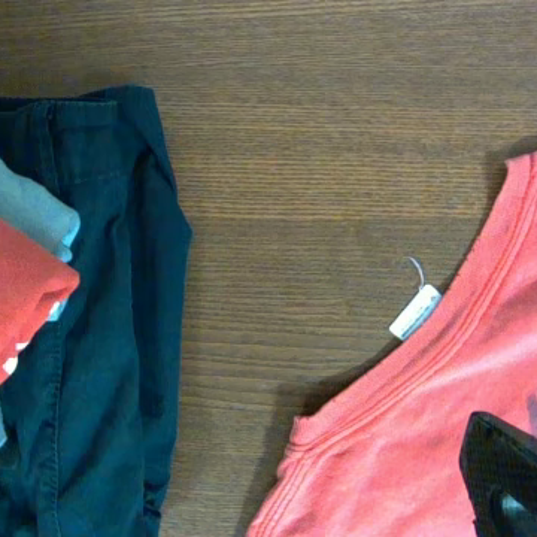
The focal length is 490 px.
With the gripper at the image centre, which of its sides is more likely to bump the white tag seen at x=424, y=303, right or left?
[A] right [B] left
[A]
Poking the dark navy garment seen at x=88, y=393 so it moves toward the image's vertical centre line: left or right side?
[A] left [B] right
[A]
Is the gripper's right side, from the camera's view, the side facing the white tag seen at x=424, y=303?
[A] yes [B] no
[A]
